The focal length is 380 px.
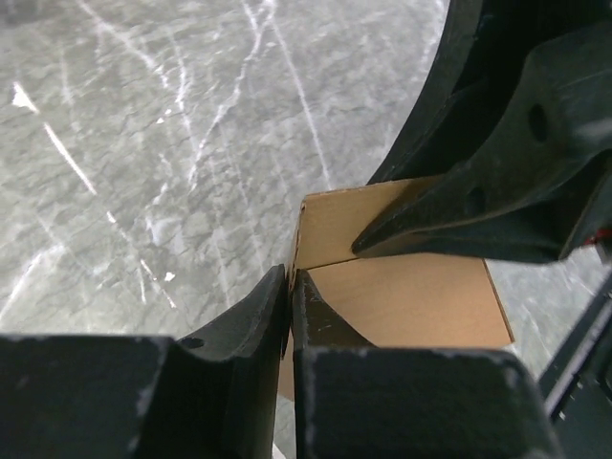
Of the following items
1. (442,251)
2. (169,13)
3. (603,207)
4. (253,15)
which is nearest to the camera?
(603,207)

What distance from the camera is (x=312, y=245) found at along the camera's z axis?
0.157 m

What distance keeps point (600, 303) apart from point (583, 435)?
0.134 m

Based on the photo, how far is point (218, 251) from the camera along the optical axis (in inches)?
10.63

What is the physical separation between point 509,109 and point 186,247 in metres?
0.228

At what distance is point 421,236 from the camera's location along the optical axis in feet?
0.457

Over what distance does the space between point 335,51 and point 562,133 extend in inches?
13.62

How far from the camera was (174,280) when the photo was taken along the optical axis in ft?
0.835

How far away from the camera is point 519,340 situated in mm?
333

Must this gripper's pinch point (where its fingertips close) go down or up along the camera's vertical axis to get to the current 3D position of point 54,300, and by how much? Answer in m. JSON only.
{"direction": "down", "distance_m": 0.025}

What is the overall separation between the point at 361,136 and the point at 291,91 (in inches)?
2.99

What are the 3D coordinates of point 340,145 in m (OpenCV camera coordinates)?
(0.032, -0.077, 0.334)

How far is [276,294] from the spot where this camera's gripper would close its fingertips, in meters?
0.037

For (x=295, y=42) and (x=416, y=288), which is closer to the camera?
(x=416, y=288)

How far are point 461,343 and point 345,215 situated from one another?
9.0cm

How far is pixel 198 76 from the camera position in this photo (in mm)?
309

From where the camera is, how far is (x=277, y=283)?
4.78 inches

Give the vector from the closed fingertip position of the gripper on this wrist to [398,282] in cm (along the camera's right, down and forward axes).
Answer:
(5.0, 0.6, 2.9)

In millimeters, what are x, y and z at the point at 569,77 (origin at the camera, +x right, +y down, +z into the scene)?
(43, -25, 61)

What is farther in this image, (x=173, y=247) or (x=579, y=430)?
(x=579, y=430)

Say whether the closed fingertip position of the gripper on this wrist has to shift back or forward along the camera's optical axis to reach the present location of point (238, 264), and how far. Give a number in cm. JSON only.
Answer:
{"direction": "forward", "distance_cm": 12.3}

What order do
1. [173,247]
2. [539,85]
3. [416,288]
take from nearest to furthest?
[539,85]
[416,288]
[173,247]

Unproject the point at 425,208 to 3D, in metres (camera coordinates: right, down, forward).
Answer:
(0.039, -0.007, 0.120)

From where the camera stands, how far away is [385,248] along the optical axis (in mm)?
152

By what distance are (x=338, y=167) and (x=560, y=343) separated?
0.267 m

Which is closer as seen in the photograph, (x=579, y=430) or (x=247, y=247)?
(x=247, y=247)

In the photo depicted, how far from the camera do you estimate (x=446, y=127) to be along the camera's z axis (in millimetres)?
113
